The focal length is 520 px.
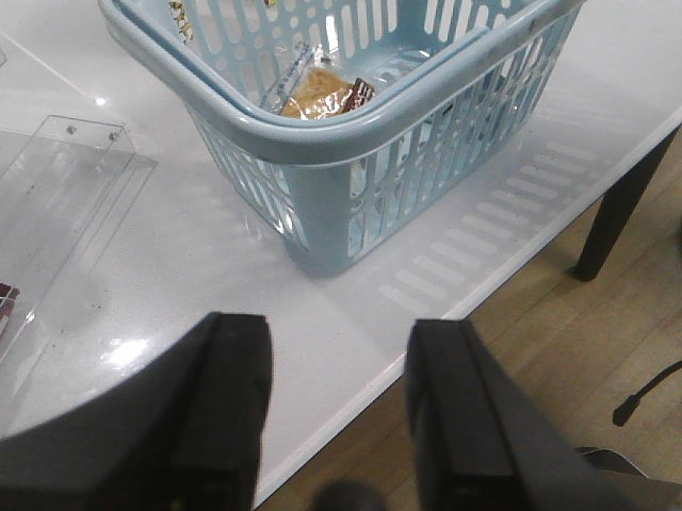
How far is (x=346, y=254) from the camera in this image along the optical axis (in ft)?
1.280

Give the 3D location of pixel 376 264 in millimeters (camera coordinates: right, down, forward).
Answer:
(28, 26, 414)

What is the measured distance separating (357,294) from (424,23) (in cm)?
29.6

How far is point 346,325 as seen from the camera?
0.387 metres

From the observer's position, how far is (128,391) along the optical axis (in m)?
0.082

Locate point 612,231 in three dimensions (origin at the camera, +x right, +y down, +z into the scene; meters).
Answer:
(0.528, -0.001, 1.028)

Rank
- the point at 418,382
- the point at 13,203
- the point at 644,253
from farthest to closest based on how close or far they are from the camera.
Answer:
1. the point at 644,253
2. the point at 13,203
3. the point at 418,382

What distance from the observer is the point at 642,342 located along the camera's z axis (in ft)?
3.794

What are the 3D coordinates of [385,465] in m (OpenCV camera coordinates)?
(0.083, 0.448, 1.007)

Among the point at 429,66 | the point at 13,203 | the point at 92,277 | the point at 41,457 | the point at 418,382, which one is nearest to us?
the point at 41,457

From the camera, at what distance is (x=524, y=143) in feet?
1.568

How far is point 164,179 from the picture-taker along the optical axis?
480mm

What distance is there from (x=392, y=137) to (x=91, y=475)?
219mm

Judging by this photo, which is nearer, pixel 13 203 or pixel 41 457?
pixel 41 457

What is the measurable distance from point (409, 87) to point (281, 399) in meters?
0.224

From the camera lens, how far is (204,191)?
1.536 feet

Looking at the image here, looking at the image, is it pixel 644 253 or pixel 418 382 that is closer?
pixel 418 382

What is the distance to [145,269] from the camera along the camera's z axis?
42.5 centimetres

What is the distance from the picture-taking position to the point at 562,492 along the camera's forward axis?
6.7cm

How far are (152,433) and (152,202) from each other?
16.61 inches

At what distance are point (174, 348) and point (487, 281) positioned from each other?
336mm

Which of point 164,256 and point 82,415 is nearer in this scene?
point 82,415

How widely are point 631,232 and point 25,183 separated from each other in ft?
4.295
